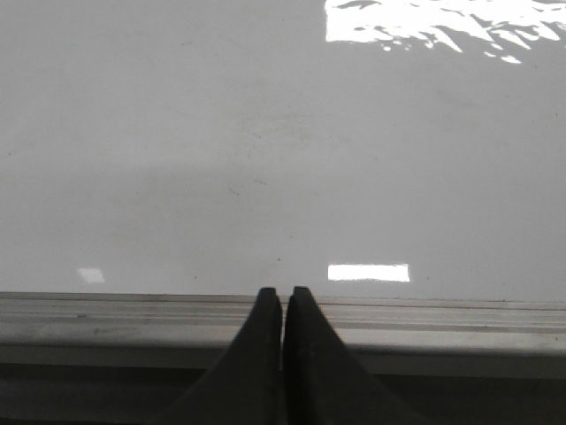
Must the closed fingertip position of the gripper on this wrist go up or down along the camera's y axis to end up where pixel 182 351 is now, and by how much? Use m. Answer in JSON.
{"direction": "down", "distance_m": 0.029}

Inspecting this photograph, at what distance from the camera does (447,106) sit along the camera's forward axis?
18.0 cm

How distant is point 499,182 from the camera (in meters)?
0.176

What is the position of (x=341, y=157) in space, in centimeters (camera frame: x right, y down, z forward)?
(2.4, -1.6, 18.1)

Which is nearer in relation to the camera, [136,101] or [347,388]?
[347,388]

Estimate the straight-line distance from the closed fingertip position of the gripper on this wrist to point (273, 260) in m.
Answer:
0.062

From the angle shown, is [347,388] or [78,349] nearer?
[347,388]

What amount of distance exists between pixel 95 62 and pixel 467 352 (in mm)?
194

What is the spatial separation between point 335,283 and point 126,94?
0.393 feet

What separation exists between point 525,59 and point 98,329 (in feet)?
0.676

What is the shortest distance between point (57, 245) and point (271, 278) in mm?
90

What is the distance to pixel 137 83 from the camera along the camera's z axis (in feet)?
0.619

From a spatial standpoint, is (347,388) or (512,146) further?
(512,146)

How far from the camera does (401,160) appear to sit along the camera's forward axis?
179mm

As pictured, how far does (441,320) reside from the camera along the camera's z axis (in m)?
0.173

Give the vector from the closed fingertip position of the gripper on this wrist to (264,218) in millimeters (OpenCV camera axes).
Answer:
(-7, -23, 64)

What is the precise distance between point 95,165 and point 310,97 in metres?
0.096

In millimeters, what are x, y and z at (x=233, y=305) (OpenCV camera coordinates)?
(-20, 45, 179)

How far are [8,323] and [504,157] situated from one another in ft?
0.702

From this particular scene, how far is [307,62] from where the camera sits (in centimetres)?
18.5

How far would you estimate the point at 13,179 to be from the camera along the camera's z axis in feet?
0.617

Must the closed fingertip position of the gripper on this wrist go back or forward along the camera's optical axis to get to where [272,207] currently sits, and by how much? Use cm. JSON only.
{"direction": "forward", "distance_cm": 6.4}

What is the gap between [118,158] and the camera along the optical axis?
186 millimetres

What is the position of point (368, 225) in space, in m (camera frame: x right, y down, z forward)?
(0.035, 0.012, 0.178)

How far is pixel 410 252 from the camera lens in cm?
17.6
